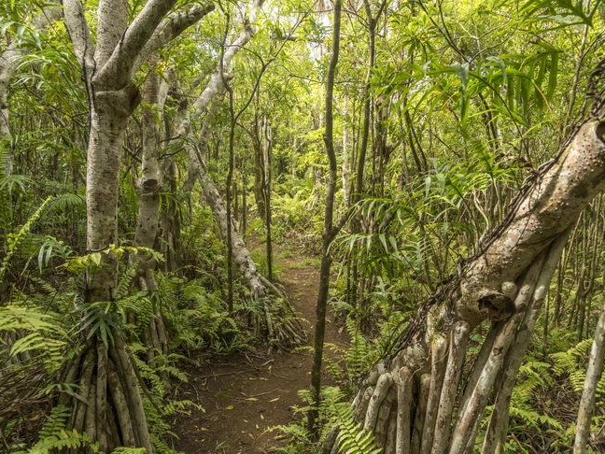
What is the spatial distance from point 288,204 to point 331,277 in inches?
183

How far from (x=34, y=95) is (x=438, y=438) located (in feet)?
14.9

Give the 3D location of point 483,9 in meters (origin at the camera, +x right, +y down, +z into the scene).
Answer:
(1.58, -1.90, 2.92)

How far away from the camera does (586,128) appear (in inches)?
46.6

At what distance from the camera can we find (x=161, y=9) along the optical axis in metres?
1.86

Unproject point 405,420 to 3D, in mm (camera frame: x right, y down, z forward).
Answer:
(580, 1087, 1893)

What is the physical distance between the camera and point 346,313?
5.52m

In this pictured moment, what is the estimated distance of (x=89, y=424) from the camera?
2.16m

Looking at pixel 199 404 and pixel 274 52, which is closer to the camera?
pixel 199 404

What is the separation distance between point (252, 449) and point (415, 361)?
2035mm

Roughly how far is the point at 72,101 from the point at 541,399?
5453 mm

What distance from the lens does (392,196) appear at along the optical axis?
4.39 m

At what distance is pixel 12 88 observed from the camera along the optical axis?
11.0 feet

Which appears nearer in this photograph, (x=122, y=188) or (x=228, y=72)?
(x=122, y=188)

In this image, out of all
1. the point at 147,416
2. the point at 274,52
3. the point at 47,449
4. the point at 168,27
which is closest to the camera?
the point at 47,449

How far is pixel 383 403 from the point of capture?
6.70 feet

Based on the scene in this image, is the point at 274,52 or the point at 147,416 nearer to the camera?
the point at 147,416

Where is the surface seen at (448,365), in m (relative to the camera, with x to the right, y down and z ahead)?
(0.71, 0.68, 1.64)

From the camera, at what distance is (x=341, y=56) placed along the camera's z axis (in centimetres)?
464

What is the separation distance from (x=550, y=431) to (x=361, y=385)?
53.6 inches

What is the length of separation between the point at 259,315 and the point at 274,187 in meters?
9.32

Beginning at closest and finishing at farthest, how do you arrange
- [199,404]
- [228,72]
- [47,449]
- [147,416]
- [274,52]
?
1. [47,449]
2. [147,416]
3. [199,404]
4. [274,52]
5. [228,72]

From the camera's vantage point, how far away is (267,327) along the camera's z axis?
16.3 ft
